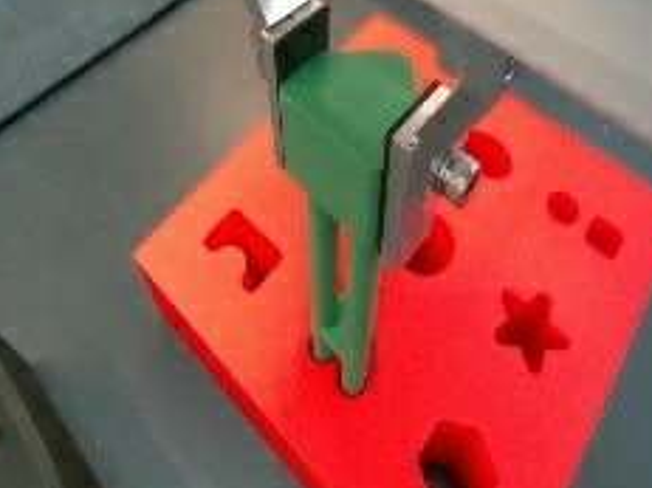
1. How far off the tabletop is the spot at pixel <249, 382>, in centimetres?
4.9 centimetres
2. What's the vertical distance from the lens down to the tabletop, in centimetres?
25.0 centimetres
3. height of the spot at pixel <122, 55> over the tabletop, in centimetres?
0.0 centimetres
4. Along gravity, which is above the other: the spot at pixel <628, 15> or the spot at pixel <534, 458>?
the spot at pixel <628, 15>
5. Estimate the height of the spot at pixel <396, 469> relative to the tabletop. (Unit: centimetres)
5.0 centimetres
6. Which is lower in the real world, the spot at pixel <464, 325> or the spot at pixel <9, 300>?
the spot at pixel <9, 300>
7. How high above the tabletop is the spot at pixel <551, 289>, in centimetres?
5.0 centimetres
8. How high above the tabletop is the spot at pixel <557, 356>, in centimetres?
5.0 centimetres
